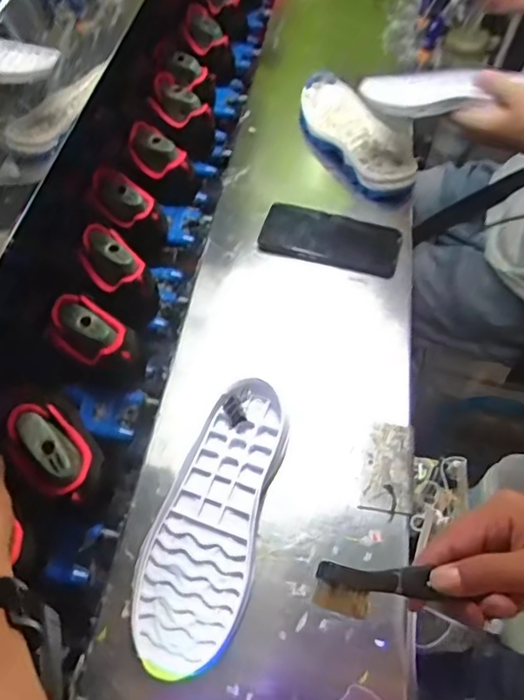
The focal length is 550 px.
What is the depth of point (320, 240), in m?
0.63
